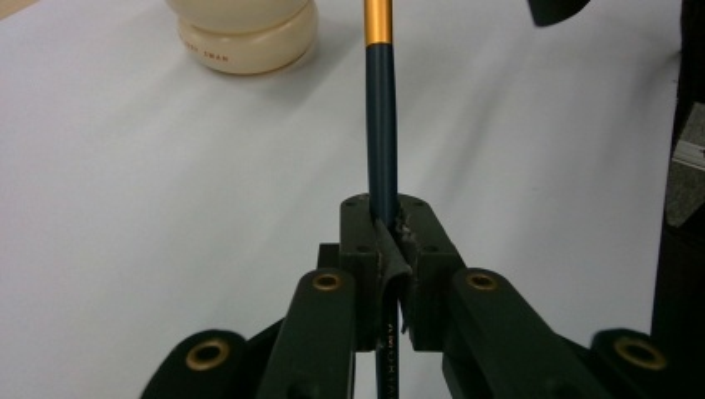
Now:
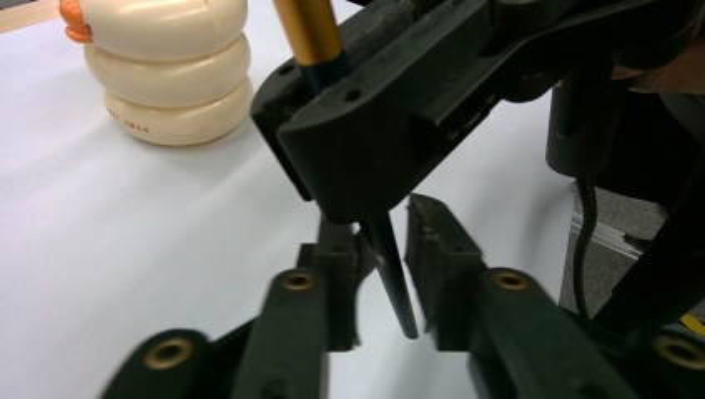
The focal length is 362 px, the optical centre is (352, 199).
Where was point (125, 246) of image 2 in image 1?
[225, 169]
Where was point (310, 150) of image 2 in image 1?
moved
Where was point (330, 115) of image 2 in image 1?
moved
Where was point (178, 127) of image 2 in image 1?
[253, 52]
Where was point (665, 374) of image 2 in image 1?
on the gripper
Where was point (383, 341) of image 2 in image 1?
[481, 240]
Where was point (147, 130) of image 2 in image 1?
[226, 59]
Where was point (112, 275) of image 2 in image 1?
[220, 194]
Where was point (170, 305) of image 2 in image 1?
[276, 217]
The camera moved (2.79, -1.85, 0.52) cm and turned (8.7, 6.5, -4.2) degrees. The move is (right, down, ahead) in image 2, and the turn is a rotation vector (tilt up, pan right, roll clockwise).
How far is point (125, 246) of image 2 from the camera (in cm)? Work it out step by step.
In image 1: (225, 169)
Lens distortion: small
Without the rotation = (225, 169) rotated by (-8.7, -6.5, 4.2) degrees = (178, 213)
Shift in x = 178 - 125 = 53 px
Pixels from centre = 178 - 352 = -174 px
Depth = (focal length × move right - pixels from centre × move ahead) / shift = (362 × 2.79 - (-174) × 0.52) / 53 = (1009.98 - (-90.48)) / 53 = 1100.46 / 53 = 20.8 cm
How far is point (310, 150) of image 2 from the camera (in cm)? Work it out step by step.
In image 1: it moved, so can't triangulate
Estimated depth ≈ 7.6 cm
